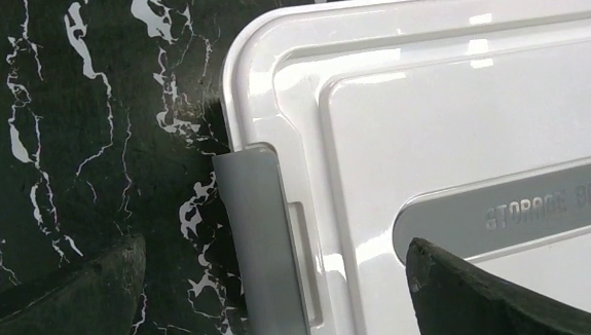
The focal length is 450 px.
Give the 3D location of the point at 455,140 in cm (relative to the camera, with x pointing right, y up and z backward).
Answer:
(7.4, 1.2, -20.8)

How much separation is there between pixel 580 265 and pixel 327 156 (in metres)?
0.145

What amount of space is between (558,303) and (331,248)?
0.353ft

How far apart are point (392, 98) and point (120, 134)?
201 mm

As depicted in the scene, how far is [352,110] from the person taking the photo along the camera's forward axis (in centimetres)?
19.6

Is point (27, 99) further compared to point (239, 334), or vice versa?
point (239, 334)

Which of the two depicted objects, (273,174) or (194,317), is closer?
(273,174)

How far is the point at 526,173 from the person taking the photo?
217 millimetres

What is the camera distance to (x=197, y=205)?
0.326 m

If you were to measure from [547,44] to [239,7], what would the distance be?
20.7 centimetres

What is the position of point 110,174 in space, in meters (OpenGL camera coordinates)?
(-0.131, -0.005, -0.310)

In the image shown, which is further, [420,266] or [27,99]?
[27,99]

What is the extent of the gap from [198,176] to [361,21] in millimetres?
177

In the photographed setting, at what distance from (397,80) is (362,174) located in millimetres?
45

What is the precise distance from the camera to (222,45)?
1.086 ft

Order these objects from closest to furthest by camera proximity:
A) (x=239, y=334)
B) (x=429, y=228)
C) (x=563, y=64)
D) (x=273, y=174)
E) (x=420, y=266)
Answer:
(x=420, y=266)
(x=273, y=174)
(x=429, y=228)
(x=563, y=64)
(x=239, y=334)

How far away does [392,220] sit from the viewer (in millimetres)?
199

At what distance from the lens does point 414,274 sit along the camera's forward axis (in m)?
0.141

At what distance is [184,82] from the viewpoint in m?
0.324

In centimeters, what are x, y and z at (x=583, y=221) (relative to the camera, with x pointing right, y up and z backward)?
(14.5, -2.7, -22.5)

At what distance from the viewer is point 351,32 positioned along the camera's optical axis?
0.197 m

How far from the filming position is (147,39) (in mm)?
317

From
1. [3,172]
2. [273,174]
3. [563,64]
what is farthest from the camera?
[3,172]
